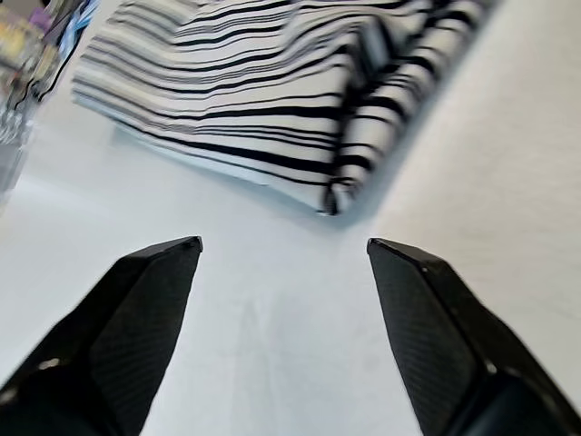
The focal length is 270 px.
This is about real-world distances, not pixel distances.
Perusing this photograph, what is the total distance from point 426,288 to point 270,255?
9.2 cm

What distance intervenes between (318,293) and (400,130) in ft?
0.28

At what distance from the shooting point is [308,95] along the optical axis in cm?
14.2

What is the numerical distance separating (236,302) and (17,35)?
0.81 metres

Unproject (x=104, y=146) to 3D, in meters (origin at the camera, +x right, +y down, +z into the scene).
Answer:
(-0.201, -0.092, 0.294)

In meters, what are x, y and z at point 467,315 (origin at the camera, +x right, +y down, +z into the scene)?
(0.035, 0.017, 0.055)

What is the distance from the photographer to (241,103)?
17.5 cm

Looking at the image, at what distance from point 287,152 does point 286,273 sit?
6.3 centimetres

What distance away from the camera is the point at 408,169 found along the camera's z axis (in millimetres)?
126

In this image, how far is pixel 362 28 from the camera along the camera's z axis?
136 mm

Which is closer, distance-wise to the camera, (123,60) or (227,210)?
(227,210)

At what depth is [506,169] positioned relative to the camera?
11.2 centimetres

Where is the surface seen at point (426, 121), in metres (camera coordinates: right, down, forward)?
(0.063, -0.053, 0.130)

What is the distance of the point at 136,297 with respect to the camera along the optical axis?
0.06 m

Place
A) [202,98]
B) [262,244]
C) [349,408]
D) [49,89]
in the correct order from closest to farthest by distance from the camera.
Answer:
[349,408], [262,244], [202,98], [49,89]

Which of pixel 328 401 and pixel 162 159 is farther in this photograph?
pixel 162 159

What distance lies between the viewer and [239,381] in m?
0.14

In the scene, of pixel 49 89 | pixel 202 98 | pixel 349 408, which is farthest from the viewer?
pixel 49 89

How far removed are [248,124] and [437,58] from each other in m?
0.10

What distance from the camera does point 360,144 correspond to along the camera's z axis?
5.07 inches

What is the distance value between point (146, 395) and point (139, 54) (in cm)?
31.1

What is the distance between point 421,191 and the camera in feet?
0.40

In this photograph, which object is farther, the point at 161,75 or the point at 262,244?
the point at 161,75
